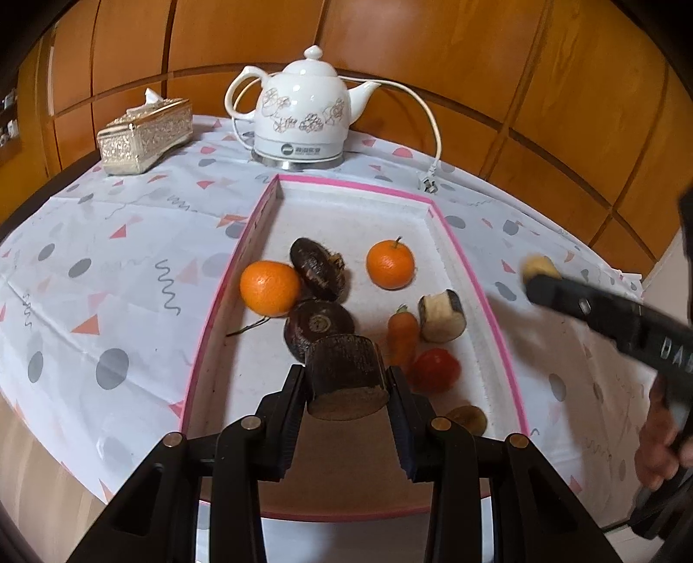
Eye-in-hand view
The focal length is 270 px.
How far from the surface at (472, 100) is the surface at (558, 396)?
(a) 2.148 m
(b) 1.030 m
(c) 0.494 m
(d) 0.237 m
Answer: c
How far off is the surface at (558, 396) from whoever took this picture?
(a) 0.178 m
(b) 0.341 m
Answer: a
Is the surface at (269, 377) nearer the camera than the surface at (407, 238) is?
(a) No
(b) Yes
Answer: b
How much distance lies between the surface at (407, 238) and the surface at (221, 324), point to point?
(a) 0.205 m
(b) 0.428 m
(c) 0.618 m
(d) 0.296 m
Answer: a
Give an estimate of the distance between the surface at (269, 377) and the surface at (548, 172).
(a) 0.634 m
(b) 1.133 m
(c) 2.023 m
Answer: a
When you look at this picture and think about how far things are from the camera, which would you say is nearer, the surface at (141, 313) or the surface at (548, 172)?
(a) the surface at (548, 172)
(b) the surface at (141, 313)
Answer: b
